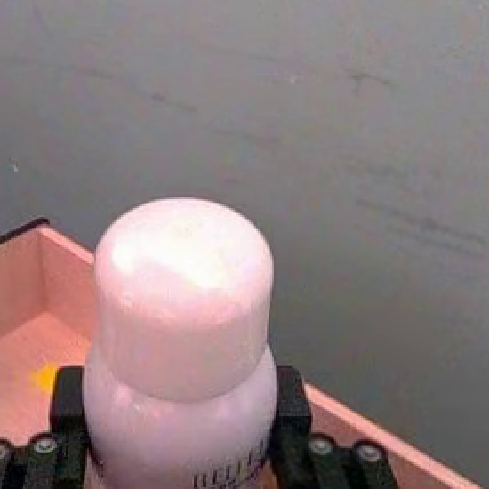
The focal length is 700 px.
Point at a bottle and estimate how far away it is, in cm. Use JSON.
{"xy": [178, 377], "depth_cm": 12.6}
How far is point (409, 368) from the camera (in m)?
0.343
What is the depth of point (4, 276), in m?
0.352
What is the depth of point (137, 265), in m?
0.123
